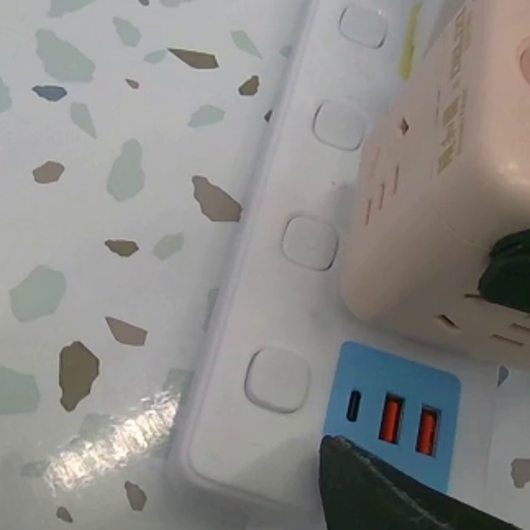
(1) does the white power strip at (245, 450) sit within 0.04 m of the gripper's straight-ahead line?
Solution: yep
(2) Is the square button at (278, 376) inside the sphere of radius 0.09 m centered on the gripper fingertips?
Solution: yep
